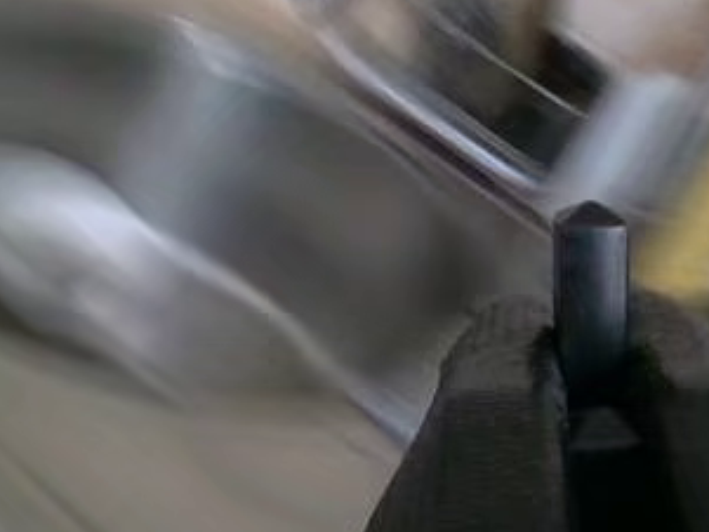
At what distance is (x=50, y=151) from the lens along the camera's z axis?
0.67 metres

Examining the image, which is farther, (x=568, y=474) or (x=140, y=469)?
(x=140, y=469)

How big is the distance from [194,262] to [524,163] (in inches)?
9.65

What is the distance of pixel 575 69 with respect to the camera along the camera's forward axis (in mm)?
625

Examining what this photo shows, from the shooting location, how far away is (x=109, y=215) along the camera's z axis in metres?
0.66

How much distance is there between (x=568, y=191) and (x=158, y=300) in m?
0.29

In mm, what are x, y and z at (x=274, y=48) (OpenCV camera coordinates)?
(-54, -155, 690)

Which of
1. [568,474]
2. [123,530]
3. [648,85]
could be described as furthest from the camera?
[648,85]

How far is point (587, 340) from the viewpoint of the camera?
0.08 metres

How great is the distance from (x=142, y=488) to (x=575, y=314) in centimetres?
27.2

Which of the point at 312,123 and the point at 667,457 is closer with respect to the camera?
the point at 667,457

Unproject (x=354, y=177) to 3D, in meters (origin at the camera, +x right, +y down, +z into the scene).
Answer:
(0.002, -0.060, 0.645)

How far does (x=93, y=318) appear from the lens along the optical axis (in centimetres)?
65.0

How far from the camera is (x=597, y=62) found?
0.63 meters

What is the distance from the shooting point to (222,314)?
0.69m

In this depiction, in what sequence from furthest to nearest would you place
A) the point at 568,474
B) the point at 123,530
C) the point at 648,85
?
the point at 648,85, the point at 123,530, the point at 568,474

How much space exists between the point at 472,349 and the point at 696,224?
538 millimetres

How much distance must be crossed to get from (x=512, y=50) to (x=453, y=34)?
4.2 cm

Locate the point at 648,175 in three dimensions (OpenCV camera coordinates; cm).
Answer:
(18.4, -5.7, 57.6)

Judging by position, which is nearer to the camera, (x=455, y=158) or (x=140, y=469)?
(x=140, y=469)

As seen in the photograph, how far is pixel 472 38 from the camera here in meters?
0.62

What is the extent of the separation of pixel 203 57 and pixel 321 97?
0.08 meters

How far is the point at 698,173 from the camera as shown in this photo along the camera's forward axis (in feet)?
1.90
